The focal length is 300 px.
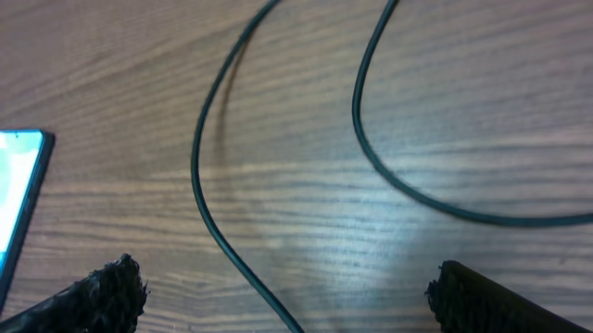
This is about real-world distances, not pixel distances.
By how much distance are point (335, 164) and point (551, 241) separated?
10.8cm

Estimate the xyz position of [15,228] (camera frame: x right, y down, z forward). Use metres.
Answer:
(-0.219, 0.050, 0.235)

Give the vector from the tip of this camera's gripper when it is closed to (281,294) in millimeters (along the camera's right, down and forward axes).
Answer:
(-7, 38, 73)

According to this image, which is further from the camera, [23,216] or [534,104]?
[23,216]

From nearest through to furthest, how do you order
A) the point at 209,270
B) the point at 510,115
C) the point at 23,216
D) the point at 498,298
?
the point at 498,298
the point at 510,115
the point at 209,270
the point at 23,216

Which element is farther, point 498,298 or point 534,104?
point 534,104

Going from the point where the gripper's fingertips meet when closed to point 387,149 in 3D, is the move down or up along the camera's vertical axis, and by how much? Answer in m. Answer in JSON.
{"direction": "up", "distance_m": 0.044}

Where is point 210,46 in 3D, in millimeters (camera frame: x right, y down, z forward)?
(-65, -92, 233)

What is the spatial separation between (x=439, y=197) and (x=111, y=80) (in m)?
0.271

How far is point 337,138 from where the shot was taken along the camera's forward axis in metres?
0.182

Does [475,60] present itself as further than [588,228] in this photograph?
Yes

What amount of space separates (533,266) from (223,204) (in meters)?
0.166

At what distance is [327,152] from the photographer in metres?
0.181

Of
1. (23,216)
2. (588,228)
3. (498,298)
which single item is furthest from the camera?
(23,216)

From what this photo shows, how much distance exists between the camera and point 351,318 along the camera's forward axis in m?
0.153

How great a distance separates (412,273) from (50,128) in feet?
1.031

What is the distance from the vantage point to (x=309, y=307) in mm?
161

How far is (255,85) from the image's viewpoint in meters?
0.211

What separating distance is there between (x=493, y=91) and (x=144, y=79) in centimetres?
24.9

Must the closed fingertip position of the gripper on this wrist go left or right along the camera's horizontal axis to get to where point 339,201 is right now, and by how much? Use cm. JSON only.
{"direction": "right", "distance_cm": 2.6}

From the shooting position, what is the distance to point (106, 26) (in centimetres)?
28.1

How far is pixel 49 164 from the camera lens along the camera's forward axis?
0.255m

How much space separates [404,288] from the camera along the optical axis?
150 mm

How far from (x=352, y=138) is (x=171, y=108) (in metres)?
0.140

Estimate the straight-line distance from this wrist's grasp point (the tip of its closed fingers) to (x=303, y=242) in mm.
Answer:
77

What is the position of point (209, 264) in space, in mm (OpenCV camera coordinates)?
(-52, 61, 186)

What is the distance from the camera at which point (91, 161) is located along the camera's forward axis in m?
0.241
